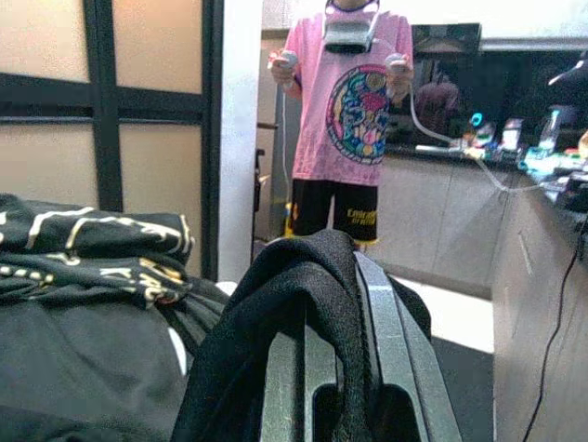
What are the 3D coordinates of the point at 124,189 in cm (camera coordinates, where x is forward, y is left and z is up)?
(95.9, 43.2, 8.1)

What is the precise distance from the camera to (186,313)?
1.149 ft

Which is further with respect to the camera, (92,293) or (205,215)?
(205,215)

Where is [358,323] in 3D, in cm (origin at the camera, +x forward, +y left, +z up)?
(8.0, -1.4, -2.2)

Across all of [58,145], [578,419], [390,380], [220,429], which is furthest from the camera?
[58,145]

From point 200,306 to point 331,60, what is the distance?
3.662ft

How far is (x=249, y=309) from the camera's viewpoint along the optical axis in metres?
0.09

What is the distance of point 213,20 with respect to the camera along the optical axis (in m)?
1.09

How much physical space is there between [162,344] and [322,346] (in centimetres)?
25.0

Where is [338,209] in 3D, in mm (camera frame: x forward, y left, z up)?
(1366, -162, 40)

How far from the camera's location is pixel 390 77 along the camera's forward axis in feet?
3.93

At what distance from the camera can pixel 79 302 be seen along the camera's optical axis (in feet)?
0.98

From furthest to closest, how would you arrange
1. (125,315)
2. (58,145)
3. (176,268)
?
(58,145) > (176,268) > (125,315)

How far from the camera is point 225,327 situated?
94 millimetres

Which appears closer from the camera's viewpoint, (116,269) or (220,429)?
(220,429)

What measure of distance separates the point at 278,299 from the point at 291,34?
1424 millimetres

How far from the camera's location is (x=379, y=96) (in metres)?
1.27

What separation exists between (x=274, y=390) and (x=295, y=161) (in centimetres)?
135.4

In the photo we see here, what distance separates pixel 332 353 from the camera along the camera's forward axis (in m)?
0.07

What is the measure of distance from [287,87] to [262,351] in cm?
141.0

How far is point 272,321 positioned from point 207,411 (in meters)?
0.03

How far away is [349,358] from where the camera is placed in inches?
2.91

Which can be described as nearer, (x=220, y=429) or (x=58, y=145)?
(x=220, y=429)
